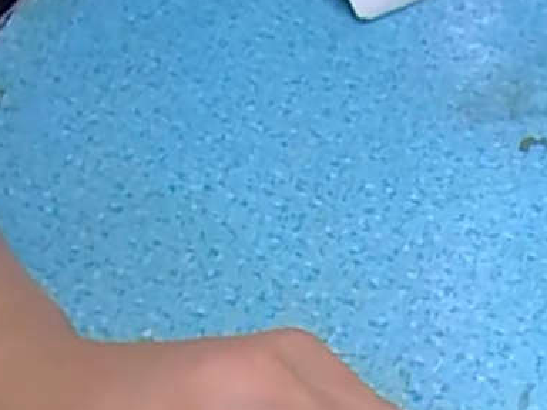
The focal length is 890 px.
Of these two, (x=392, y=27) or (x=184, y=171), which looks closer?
(x=184, y=171)

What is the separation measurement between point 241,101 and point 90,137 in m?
0.054

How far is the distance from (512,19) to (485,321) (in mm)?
143

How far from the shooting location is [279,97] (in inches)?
12.74

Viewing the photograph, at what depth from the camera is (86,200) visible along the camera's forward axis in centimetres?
30.1

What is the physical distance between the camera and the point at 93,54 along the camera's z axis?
348 millimetres

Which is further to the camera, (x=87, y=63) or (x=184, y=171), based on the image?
(x=87, y=63)

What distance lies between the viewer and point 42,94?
33.8 cm

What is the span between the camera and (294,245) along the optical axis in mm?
281

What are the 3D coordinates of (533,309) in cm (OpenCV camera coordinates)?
(7.7, 3.1, 25.7)

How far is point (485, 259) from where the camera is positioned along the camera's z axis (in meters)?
0.269

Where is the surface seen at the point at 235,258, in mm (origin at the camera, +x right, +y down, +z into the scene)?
(-11, 16, 280)

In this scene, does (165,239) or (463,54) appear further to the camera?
(463,54)

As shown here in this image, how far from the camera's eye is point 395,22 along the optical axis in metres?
0.346

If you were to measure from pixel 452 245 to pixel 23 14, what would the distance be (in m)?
0.201

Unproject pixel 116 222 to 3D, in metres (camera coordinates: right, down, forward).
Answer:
(-0.049, 0.006, 0.294)

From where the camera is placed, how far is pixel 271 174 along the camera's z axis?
0.989ft

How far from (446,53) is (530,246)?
96 mm

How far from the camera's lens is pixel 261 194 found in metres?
0.296

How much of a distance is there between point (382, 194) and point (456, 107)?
49 mm

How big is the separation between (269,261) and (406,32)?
4.67 inches
